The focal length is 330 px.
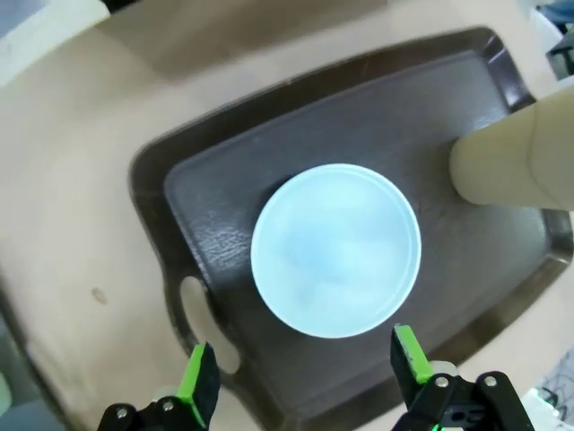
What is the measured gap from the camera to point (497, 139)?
204mm

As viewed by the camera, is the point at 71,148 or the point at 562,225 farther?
the point at 562,225

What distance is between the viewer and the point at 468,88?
294 millimetres

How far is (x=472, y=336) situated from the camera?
0.920 ft

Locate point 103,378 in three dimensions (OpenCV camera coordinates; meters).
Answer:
(-0.153, 0.134, 0.228)

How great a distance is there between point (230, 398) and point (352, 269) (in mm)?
148

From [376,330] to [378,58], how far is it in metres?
0.245

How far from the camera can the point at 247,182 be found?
24.8cm

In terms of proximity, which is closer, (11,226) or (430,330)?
(11,226)

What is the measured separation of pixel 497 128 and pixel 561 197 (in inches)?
3.25

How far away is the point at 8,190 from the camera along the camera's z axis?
20.5cm

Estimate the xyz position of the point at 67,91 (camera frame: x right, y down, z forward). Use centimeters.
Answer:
(-17.9, -11.0, 21.6)

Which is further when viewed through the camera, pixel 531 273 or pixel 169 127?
pixel 531 273

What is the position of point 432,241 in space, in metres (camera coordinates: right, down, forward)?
(0.145, 0.018, 0.288)

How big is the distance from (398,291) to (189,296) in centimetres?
15.5

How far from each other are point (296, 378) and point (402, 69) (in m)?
0.303

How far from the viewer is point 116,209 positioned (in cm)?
22.9

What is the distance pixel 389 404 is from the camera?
256 millimetres

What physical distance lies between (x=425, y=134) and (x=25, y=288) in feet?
1.273

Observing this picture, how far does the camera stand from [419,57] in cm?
27.6

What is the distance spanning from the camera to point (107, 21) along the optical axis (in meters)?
0.220
